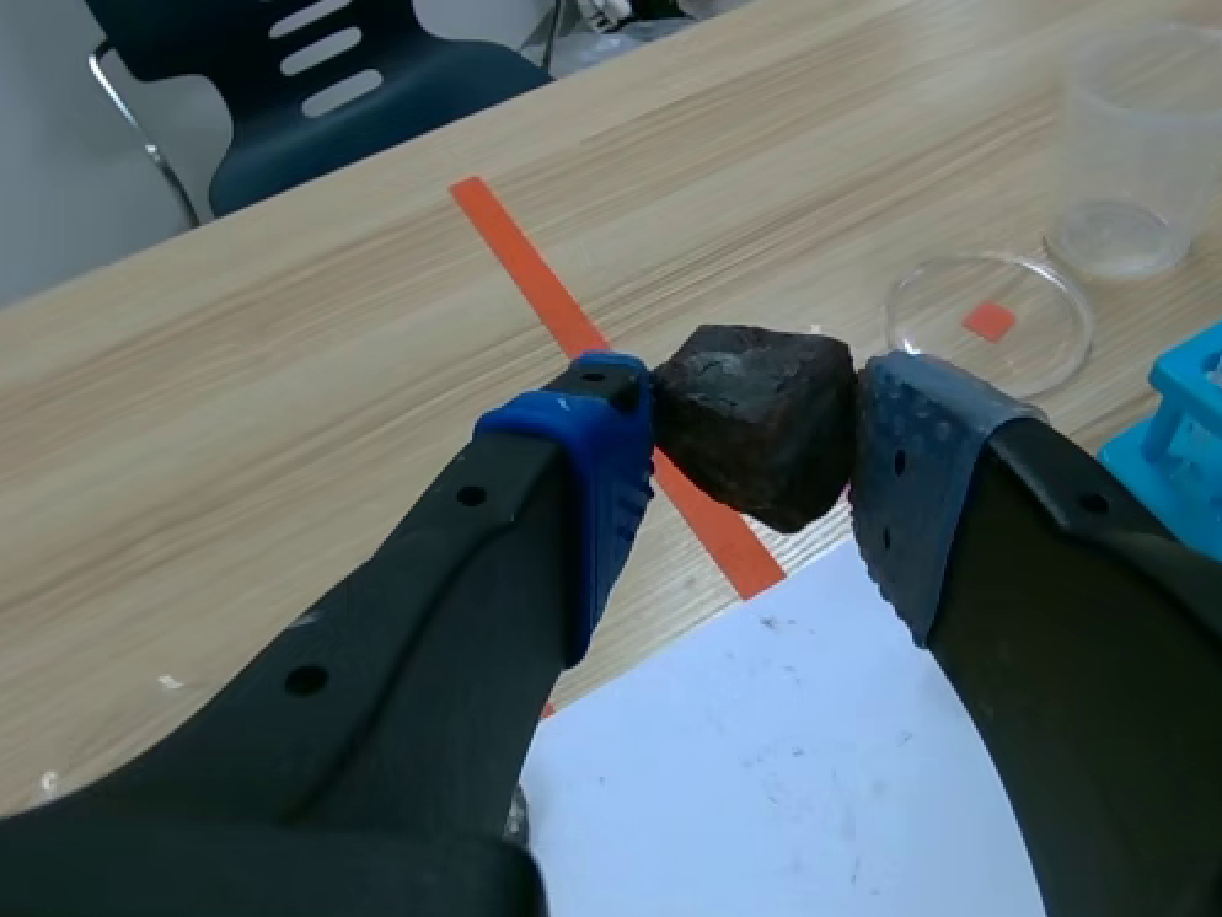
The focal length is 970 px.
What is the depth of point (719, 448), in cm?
13.4
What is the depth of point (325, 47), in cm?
119.2
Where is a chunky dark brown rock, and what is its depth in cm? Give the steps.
Position in the image: (753, 406)
Opposite edges: (746, 511), (760, 330)
Span in the image = sqrt((760 - 746)**2 + (511 - 330)**2) = 182 px
True span ~ 2.7 cm
Depth = focal length * true span / span in the image = 970 * 2.7 / 182 = 14.4 cm
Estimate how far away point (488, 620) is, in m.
0.097
